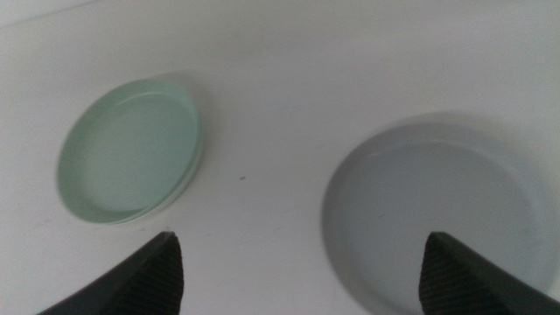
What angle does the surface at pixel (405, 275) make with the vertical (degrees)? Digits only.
89
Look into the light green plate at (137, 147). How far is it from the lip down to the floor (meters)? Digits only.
0.017
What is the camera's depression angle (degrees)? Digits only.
58
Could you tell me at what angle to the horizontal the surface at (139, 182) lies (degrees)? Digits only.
2
